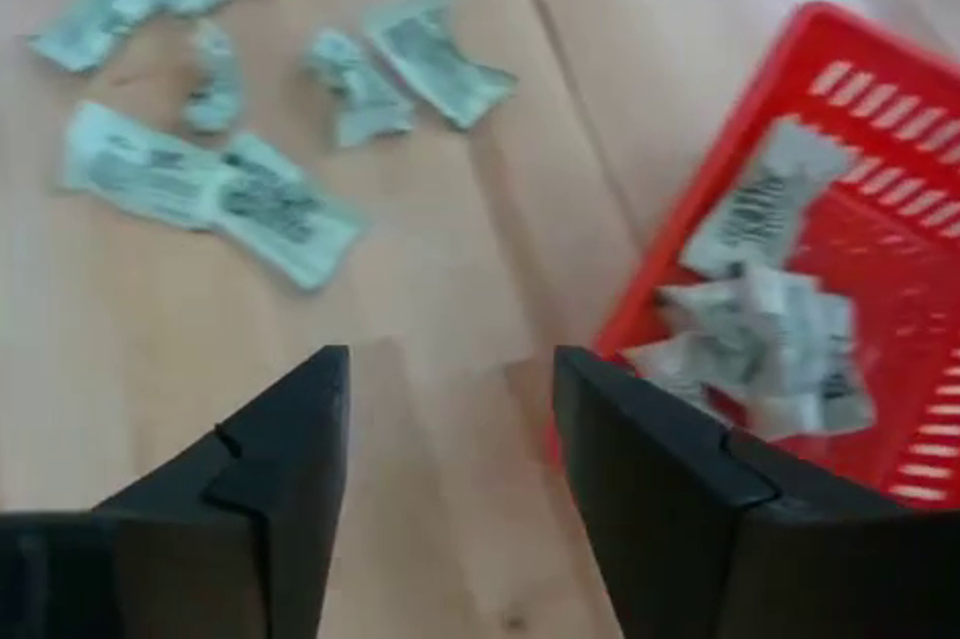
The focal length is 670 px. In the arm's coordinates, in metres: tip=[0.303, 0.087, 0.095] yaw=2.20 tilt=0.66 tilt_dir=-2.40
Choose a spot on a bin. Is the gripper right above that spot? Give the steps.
Bin: at (928, 117)
Spot straight below the gripper: (467, 427)
Error right in the image: about 0.136 m
Error up in the image: about 0.085 m
Image right, in the arm's axes = (cos(yaw), sin(yaw)) = (cos(2.20), sin(2.20)) = (-0.589, 0.808)
Image up, in the arm's axes = (-sin(yaw), cos(yaw)) = (-0.808, -0.589)
Move = error right * image right + error up * image up = 0.136 * (-0.589, 0.808) + 0.085 * (-0.808, -0.589) = (-0.149, 0.060) m
Goal = tip + move = (0.303, 0.087) + (-0.149, 0.060) = (0.154, 0.147) m
Length of the move = sqrt((-0.149)^2 + 0.060^2) = 0.161 m
Lined up (within 0.02 m)? 0.161 >= 0.02, so no
